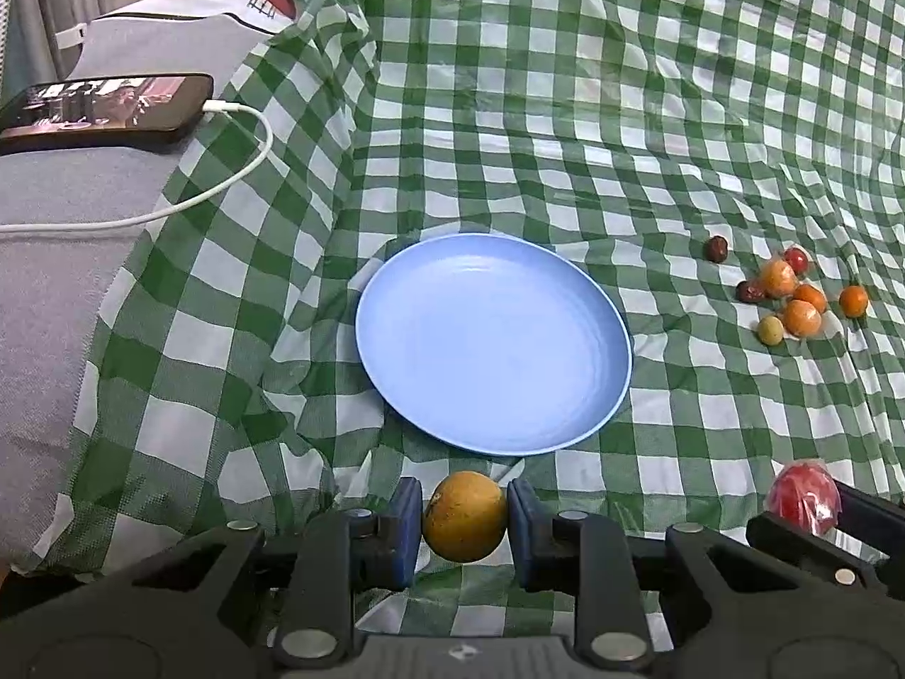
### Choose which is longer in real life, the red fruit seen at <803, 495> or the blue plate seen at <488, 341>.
blue plate

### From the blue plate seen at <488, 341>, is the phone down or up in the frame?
up

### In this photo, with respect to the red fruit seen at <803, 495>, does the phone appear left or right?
left

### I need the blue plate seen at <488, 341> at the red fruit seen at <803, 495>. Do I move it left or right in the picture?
right

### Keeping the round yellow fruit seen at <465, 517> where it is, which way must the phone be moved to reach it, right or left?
right

